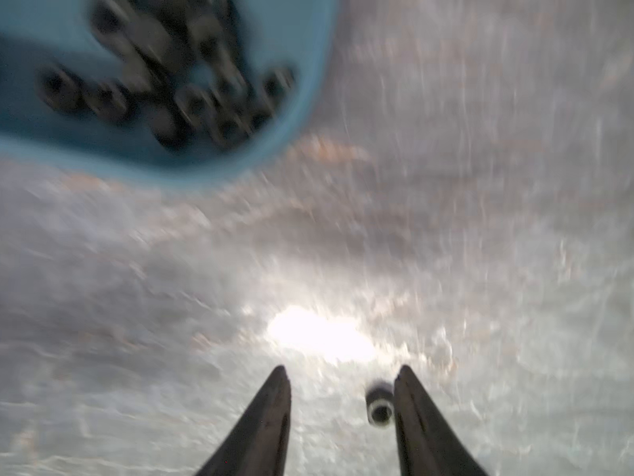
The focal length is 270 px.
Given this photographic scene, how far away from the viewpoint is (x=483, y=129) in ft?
0.46

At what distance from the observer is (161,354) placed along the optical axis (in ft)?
0.57

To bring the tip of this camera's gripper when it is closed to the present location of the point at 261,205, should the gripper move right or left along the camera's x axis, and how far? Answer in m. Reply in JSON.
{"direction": "left", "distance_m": 0.039}

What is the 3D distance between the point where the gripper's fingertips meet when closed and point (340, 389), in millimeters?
84

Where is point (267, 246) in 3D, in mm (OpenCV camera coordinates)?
(-28, 5, 158)

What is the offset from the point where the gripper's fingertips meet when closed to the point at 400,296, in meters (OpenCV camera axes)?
(0.042, -0.017, 0.062)

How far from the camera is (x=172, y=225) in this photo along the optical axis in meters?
0.16

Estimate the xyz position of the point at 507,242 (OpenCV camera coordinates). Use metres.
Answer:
(0.113, 0.002, 0.149)

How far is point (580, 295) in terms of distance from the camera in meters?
0.15

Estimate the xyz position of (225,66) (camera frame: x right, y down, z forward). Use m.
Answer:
(-0.045, -0.080, 0.135)

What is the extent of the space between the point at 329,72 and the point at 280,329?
13.9 centimetres

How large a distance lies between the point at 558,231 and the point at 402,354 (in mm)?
115

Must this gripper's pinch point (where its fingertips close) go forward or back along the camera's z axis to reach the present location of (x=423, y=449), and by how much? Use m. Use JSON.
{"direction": "back", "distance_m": 0.034}

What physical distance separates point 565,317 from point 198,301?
0.739 ft

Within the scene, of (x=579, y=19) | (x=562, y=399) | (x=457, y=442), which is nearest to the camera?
(x=457, y=442)

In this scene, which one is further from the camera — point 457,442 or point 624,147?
point 624,147

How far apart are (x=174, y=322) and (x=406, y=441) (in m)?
0.15

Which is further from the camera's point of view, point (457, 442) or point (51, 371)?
point (51, 371)

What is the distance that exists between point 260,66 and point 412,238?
0.12 meters

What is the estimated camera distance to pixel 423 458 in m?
0.06

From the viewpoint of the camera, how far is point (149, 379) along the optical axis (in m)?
0.18

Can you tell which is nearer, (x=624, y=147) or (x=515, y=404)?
(x=624, y=147)

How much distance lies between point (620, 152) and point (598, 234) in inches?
1.76

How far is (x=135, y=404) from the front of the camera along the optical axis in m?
0.18

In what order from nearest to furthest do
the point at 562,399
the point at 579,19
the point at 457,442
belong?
the point at 457,442 → the point at 579,19 → the point at 562,399

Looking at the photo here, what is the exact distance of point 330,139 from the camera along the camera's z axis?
0.15 m

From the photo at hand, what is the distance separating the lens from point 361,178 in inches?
5.85
